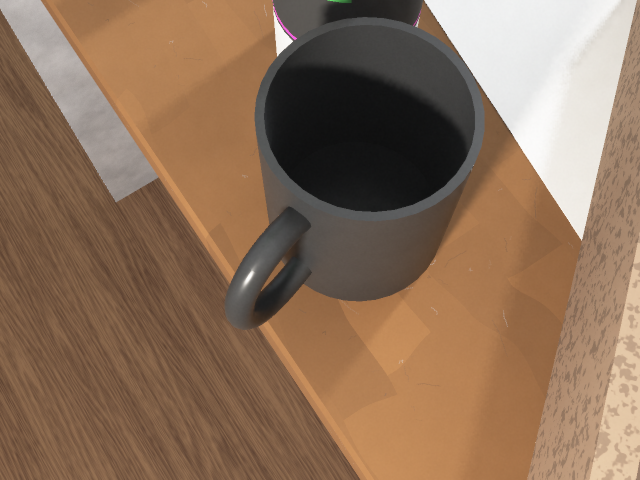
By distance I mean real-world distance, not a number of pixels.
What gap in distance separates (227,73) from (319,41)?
101mm

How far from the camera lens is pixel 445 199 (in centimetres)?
24.4

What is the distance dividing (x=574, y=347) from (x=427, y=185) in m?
0.09

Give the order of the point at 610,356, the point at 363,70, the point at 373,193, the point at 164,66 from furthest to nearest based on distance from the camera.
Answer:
the point at 164,66 → the point at 373,193 → the point at 363,70 → the point at 610,356

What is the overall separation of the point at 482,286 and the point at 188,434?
93.8cm

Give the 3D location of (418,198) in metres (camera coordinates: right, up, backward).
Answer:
(0.041, 0.017, -0.331)

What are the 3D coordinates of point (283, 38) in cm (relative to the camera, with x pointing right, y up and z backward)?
(-1.5, 8.1, -32.3)

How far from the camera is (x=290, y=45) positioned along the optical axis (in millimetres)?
260

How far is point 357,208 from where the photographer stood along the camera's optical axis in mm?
330

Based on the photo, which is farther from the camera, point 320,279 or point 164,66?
point 164,66

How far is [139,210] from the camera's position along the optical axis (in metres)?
1.31

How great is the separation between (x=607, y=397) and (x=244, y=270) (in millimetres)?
113

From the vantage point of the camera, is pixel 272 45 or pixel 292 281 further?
pixel 272 45

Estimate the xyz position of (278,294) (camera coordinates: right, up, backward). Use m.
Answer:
(-0.015, -0.020, -0.293)

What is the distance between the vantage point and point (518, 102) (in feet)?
1.15

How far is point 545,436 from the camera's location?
289 millimetres

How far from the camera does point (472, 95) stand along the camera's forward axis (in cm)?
25.4

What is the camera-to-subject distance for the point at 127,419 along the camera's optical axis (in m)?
1.19

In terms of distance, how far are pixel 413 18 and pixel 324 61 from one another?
0.05 metres

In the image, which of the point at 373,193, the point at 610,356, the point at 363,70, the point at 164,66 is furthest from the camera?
the point at 164,66

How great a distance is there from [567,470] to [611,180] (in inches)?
4.63

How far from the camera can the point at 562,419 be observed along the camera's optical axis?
27.3 centimetres
